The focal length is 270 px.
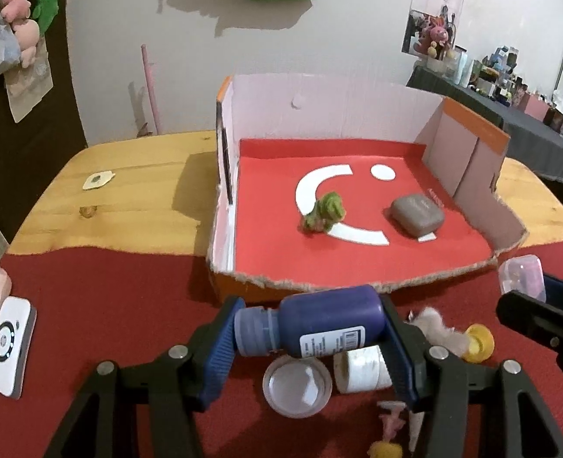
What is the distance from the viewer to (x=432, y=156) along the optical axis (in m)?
0.321

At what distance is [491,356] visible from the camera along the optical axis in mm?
143

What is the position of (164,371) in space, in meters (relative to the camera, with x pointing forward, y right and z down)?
(0.067, -0.037, 0.043)

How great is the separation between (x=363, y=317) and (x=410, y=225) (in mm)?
169

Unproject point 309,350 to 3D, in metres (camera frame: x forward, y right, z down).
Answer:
(0.091, 0.009, 0.045)

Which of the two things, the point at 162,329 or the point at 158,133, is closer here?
the point at 162,329

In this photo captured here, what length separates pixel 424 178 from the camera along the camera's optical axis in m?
0.306

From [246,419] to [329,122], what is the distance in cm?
30.1

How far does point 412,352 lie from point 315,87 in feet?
0.913

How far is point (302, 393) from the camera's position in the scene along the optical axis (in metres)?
0.139

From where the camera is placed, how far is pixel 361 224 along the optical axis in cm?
24.5

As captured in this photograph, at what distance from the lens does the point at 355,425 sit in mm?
124

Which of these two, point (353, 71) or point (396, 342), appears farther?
point (353, 71)

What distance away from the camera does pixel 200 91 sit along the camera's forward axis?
1131mm

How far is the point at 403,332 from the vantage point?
0.272 feet

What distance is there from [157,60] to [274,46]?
1.831 feet

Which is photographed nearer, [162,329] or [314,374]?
[314,374]

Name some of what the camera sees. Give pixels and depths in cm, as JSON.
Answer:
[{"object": "blue bottle", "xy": [330, 325], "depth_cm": 9.1}]
